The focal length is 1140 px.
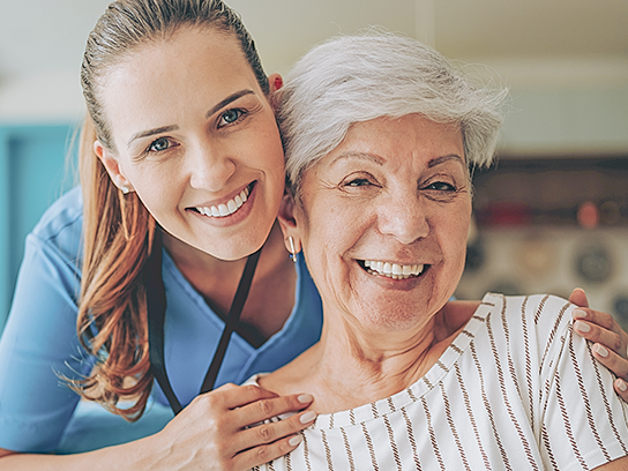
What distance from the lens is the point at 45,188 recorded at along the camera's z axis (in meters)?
6.25

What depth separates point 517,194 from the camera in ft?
21.3

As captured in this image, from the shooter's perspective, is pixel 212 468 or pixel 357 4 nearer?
pixel 212 468

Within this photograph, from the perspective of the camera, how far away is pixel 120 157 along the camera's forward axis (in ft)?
3.66

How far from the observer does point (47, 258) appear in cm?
129

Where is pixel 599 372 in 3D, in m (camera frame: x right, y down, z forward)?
(0.27, 0.13, 1.12)

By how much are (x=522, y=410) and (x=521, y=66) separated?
5.40 m

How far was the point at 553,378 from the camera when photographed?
1125mm

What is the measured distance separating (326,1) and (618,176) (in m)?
5.30

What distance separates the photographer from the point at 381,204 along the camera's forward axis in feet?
3.64

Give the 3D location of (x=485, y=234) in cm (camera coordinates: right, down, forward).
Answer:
(93, 0, 650)

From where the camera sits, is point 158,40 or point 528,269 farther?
point 528,269

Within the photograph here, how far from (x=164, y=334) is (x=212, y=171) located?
0.98ft

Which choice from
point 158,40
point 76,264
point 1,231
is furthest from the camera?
point 1,231

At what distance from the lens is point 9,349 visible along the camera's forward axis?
4.20 ft

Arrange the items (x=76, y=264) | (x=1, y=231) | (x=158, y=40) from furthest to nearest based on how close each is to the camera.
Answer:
1. (x=1, y=231)
2. (x=76, y=264)
3. (x=158, y=40)

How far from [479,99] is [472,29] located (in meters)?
1.68

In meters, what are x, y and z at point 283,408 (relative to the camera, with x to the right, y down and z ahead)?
(-0.03, 0.18, 1.19)

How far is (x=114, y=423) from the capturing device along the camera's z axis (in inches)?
53.2

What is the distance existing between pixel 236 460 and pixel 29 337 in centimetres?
29

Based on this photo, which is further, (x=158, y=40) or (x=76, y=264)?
(x=76, y=264)

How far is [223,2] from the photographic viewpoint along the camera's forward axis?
1.16 metres

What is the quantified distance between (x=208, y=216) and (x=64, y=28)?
4.14 ft
